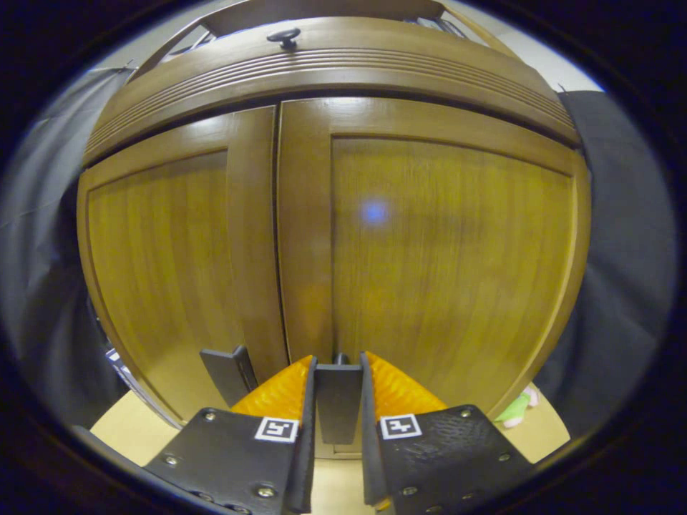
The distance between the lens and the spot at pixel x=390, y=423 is 6.0cm.
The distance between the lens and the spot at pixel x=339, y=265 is 13.3cm.
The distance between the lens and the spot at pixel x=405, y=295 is 13.8cm.
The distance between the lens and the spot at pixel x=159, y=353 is 16.9cm.
